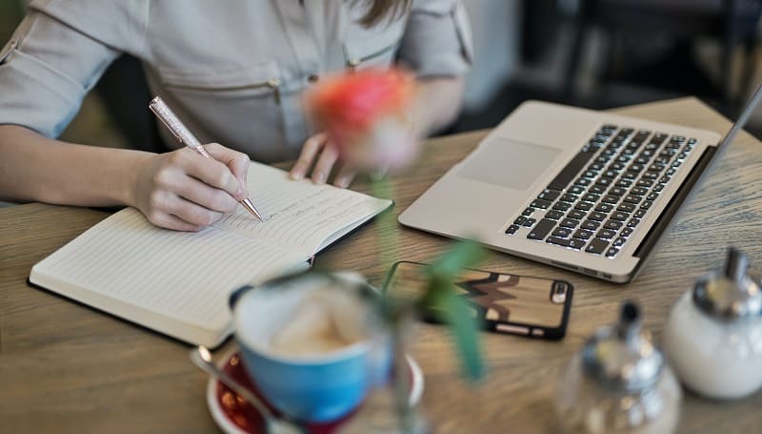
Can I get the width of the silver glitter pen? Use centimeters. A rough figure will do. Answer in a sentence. The true width of the silver glitter pen is 1 centimetre.
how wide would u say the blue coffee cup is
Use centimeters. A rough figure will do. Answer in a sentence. The blue coffee cup has a width of 10 centimetres.
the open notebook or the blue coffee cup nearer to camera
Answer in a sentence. Of the open notebook and the blue coffee cup, the shallower in depth is the blue coffee cup.
